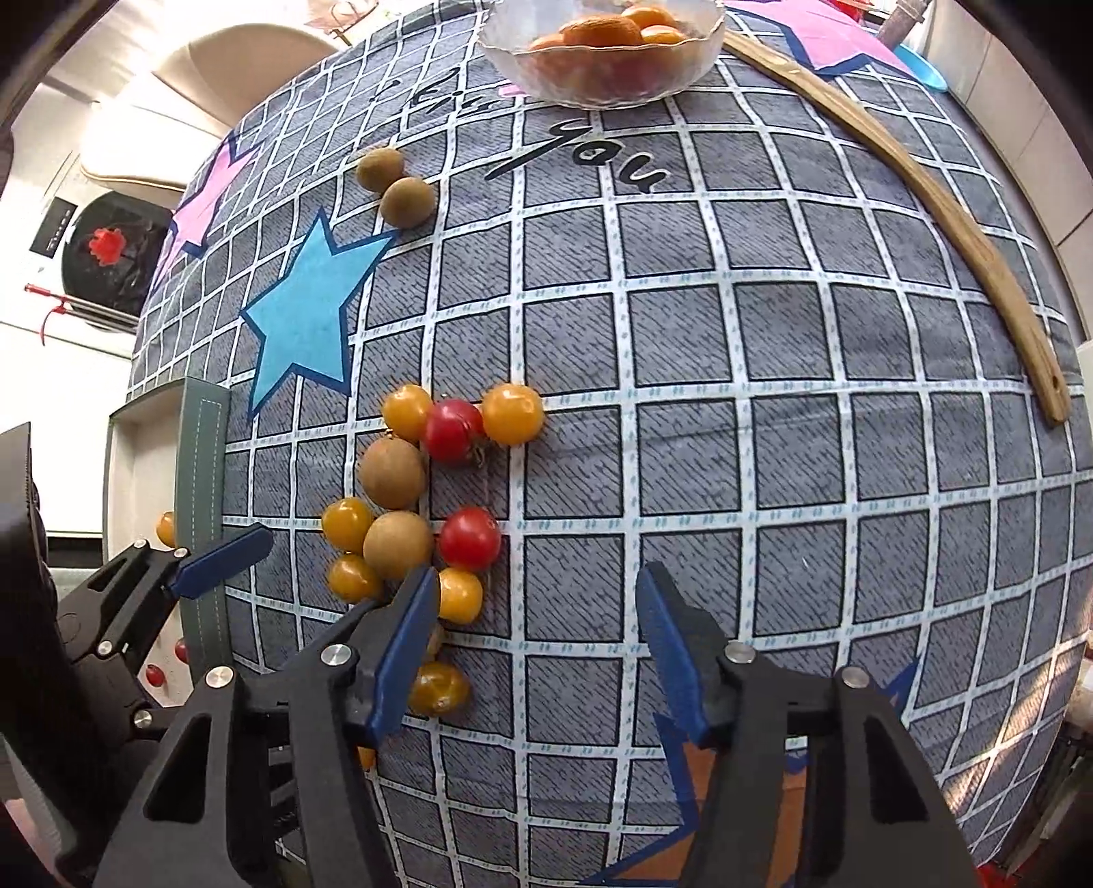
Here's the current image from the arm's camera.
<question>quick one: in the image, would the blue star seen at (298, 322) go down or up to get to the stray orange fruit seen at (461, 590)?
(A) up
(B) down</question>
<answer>B</answer>
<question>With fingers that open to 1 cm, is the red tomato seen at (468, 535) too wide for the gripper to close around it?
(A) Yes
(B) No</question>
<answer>A</answer>
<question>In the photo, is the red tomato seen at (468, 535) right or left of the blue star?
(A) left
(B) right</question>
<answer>B</answer>
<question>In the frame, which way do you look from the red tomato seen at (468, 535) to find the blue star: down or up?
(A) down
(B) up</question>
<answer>B</answer>
